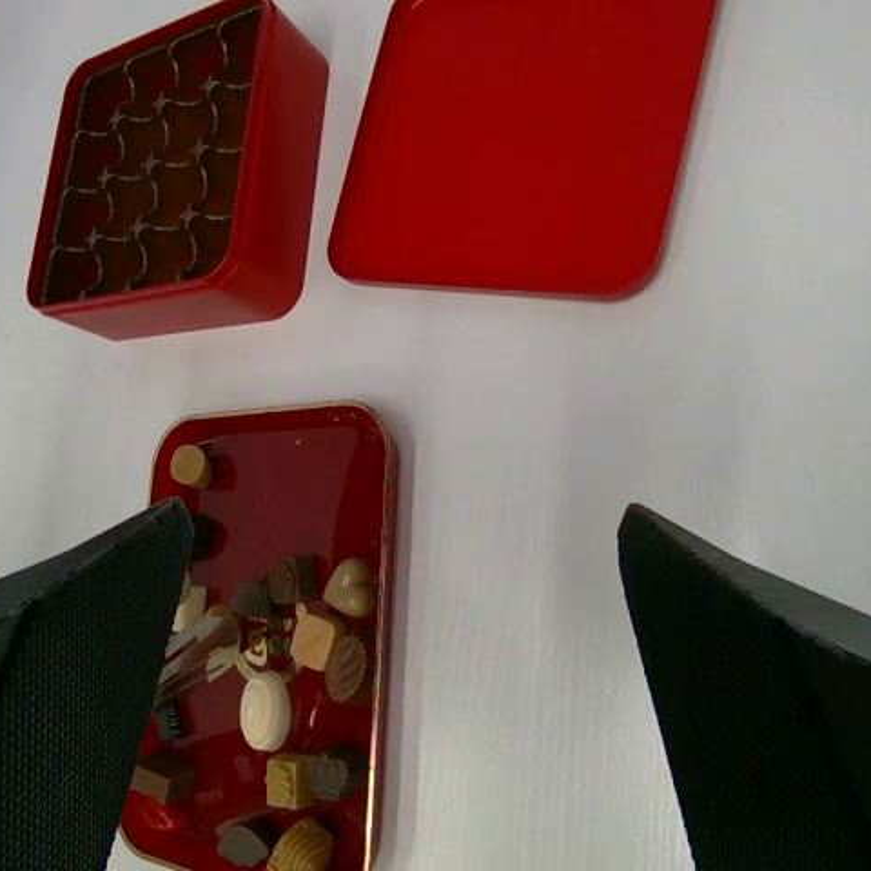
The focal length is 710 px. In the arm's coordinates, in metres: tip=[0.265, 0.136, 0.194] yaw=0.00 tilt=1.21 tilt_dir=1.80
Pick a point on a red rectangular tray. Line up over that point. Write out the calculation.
Red rectangular tray: pixel (180, 191)
Spot straight below the gripper: (623, 576)
Offset right in the image ≈ -0.232 m
Offset up in the image ≈ 0.231 m
Image right, in the arm's axes = (cos(yaw), sin(yaw)) = (cos(0.00), sin(0.00)) = (1.000, 0.000)
Image up, in the arm's axes = (-sin(yaw), cos(yaw)) = (0.000, 1.000)
Move = offset right * image right + offset up * image up = -0.232 * (1.000, 0.000) + 0.231 * (0.000, 1.000) = (-0.232, 0.231) m
Target = tip + move = (0.265, 0.136) + (-0.232, 0.231) = (0.033, 0.367) m
Distance to move = sqrt((-0.232)^2 + 0.231^2) = 0.327 m
Lined up to begin with (within 0.02 m)? 0.327 >= 0.02, so no
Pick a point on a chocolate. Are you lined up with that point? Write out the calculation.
Chocolate: pixel (349, 663)
Spot straight below the gripper: (623, 576)
Offset right in the image ≈ -0.128 m
Offset up in the image ≈ -0.037 m
Image right, in the arm's axes = (cos(yaw), sin(yaw)) = (cos(0.00), sin(0.00)) = (1.000, 0.000)
Image up, in the arm's axes = (-sin(yaw), cos(yaw)) = (0.000, 1.000)
Move = offset right * image right + offset up * image up = -0.128 * (1.000, 0.000) + (-0.037) * (0.000, 1.000) = (-0.128, -0.037) m
Target = tip + move = (0.265, 0.136) + (-0.128, -0.037) = (0.137, 0.099) m
Distance to move = sqrt((-0.128)^2 + (-0.037)^2) = 0.133 m
Lined up (within 0.02 m)? 0.133 >= 0.02, so no
